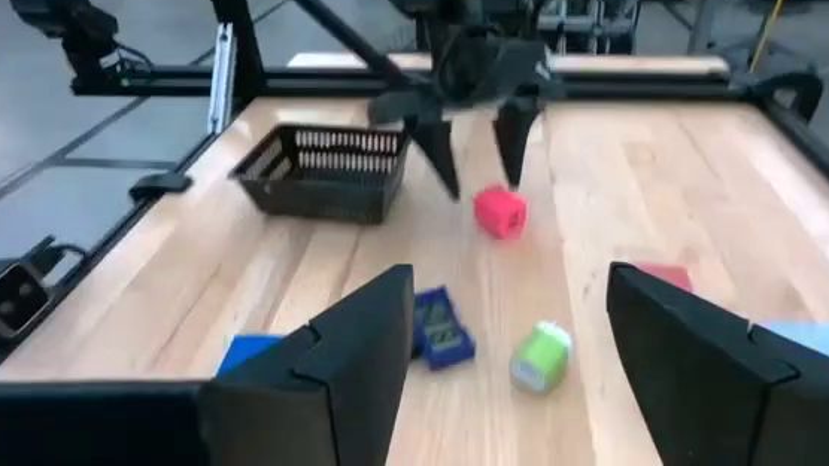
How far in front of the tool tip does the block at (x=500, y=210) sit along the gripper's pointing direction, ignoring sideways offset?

Around 12.3in forward.

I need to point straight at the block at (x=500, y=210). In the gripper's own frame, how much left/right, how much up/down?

It's 0.9in right and 4.2in down.

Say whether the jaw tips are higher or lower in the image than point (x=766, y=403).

In the image, the jaw tips appear higher than point (x=766, y=403).

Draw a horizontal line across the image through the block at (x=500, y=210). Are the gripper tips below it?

Yes.

